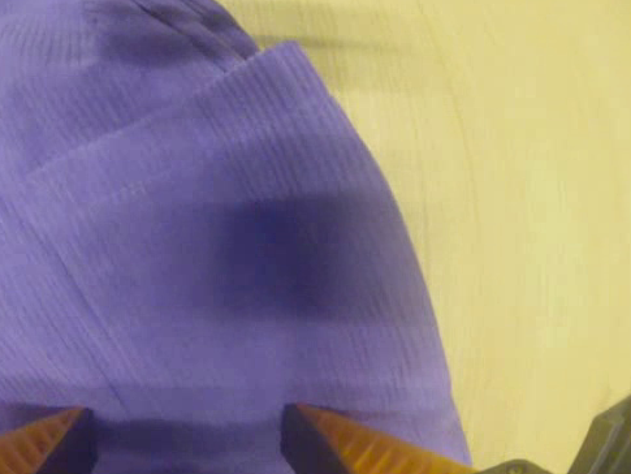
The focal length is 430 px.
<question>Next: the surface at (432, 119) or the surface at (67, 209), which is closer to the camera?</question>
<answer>surface at (67, 209)</answer>
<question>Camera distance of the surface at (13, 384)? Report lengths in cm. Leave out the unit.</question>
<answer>10.1</answer>
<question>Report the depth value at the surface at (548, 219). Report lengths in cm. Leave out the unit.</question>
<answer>15.9</answer>
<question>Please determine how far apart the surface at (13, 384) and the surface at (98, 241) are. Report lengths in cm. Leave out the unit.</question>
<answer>6.1</answer>
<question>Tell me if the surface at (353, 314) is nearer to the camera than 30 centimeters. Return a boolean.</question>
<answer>True</answer>
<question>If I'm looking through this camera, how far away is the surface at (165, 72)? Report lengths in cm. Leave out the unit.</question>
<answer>12.0</answer>
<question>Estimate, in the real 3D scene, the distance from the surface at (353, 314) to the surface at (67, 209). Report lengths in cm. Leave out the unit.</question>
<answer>9.2</answer>
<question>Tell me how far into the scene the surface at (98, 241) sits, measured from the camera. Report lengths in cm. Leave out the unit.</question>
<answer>11.0</answer>
